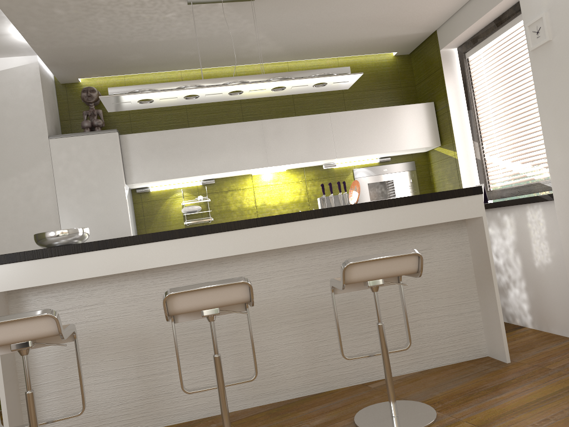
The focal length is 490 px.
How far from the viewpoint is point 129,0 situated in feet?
10.5

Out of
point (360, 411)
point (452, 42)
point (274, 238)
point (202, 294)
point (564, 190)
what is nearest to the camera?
point (202, 294)

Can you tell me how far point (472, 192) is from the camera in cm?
314

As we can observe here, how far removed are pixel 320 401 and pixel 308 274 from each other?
0.76m

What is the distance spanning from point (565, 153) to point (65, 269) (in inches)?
121

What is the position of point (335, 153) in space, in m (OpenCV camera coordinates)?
(0.48, -0.55, 4.56)

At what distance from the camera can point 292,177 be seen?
4.81 meters

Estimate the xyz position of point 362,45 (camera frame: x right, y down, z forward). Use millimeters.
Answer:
(732, -1588, 4655)

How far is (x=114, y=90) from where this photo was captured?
3063 millimetres

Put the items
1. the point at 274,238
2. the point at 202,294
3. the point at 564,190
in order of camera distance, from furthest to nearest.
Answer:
1. the point at 564,190
2. the point at 274,238
3. the point at 202,294

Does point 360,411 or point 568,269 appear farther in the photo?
point 568,269

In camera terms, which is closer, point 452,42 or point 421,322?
point 421,322

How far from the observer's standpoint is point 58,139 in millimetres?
3997

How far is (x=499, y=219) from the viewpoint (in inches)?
160

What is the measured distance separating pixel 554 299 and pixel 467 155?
1.55 m

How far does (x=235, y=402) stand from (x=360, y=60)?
3545mm

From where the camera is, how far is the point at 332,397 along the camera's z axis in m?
2.98

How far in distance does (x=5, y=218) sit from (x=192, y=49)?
6.65ft

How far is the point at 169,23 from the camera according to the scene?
142 inches

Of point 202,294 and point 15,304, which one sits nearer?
point 202,294

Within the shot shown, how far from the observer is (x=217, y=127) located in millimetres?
4372

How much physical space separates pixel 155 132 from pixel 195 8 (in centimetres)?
120

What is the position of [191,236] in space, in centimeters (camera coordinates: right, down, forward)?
(-53, 13, 280)
